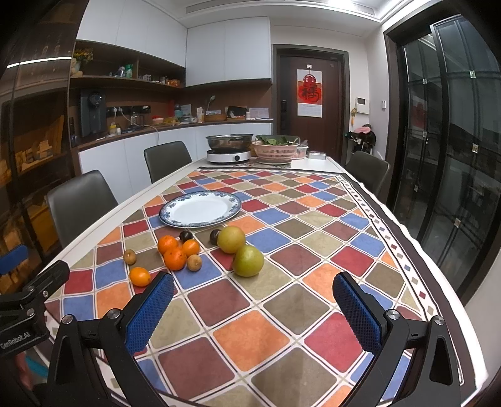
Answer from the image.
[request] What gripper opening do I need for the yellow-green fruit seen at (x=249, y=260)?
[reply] 4.3 centimeters
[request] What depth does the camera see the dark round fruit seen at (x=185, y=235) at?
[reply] 35.5 centimeters
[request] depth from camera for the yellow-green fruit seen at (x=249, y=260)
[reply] 26.6 centimeters
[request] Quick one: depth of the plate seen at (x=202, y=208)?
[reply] 50.3 centimeters
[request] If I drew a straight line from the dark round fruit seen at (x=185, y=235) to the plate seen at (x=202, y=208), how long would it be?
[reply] 15.9 centimeters
